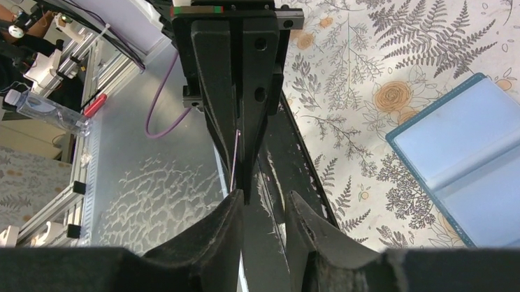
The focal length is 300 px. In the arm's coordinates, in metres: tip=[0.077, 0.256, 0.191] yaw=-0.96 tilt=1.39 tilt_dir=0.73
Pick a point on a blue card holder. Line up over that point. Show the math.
Blue card holder: pixel (477, 152)
Spot straight below the gripper: (378, 250)
Offset right in the picture ≈ 0.100 m
Offset up in the picture ≈ 0.069 m
Picture right, in the arm's axes = (cos(yaw), sin(yaw)) = (cos(-0.96), sin(-0.96)) = (0.574, -0.819)
Picture up, in the arm's axes = (-sin(yaw), cos(yaw)) = (0.819, 0.574)
Move = offset right × picture right + offset up × picture up = 0.100 × (0.574, -0.819) + 0.069 × (0.819, 0.574) = (0.114, -0.042) m
Goal = tip + move = (0.077, 0.256) + (0.114, -0.042) = (0.191, 0.214) m
Distance to move = √(0.114² + (-0.042)²) = 0.121 m
Lined up before moving (within 0.02 m)? 0.121 ≥ 0.02, so no
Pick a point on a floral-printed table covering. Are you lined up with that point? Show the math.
Floral-printed table covering: pixel (393, 42)
Spot straight below the gripper: (378, 250)
Offset right in the picture ≈ 0.059 m
Offset up in the picture ≈ 0.236 m
Picture right, in the arm's axes = (cos(yaw), sin(yaw)) = (cos(-0.96), sin(-0.96)) = (0.574, -0.819)
Picture up, in the arm's axes = (-sin(yaw), cos(yaw)) = (0.819, 0.574)
Move = offset right × picture right + offset up × picture up = 0.059 × (0.574, -0.819) + 0.236 × (0.819, 0.574) = (0.227, 0.087) m
Goal = tip + move = (0.077, 0.256) + (0.227, 0.087) = (0.304, 0.343) m
Distance to move = √(0.227² + 0.087²) = 0.243 m
Lined up (within 0.02 m)? 0.243 ≥ 0.02, so no
